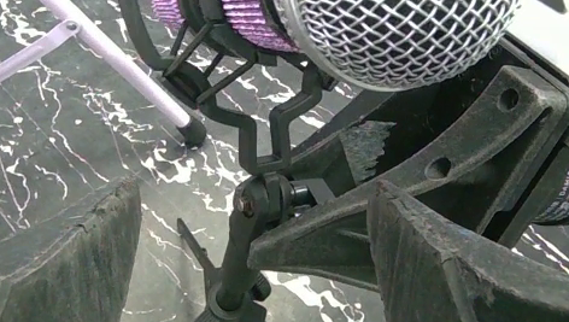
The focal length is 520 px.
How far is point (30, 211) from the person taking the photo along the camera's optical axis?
1.263ft

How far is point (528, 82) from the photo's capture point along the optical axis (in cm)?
17.1

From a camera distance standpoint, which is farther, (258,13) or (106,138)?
(106,138)

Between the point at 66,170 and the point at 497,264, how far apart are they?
38.4 cm

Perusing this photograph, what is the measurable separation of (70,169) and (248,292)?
21.6 centimetres

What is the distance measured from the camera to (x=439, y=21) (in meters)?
0.116

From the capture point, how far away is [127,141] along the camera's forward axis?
436mm

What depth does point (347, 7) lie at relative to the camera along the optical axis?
119mm

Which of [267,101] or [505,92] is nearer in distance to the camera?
[505,92]

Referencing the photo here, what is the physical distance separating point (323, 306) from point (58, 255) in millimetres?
322

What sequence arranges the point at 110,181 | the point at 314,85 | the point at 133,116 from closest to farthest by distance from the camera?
the point at 314,85 < the point at 110,181 < the point at 133,116

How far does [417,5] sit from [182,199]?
12.91 inches

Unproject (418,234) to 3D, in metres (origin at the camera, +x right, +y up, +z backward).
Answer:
(0.026, -0.014, -0.104)

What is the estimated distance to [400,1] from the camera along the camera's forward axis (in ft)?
0.373

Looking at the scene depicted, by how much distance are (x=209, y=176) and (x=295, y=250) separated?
0.783 ft

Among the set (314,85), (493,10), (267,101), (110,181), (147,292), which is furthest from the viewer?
(267,101)

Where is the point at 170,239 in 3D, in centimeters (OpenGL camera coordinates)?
(-8.6, -5.9, -39.6)

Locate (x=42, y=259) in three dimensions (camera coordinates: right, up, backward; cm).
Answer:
(-4.0, -1.6, -8.5)

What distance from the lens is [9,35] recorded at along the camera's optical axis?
47.4cm

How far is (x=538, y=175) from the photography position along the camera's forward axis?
18.9 centimetres

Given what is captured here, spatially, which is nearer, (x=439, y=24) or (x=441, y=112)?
(x=439, y=24)

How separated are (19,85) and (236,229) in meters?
0.319

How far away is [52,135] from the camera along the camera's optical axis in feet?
1.391
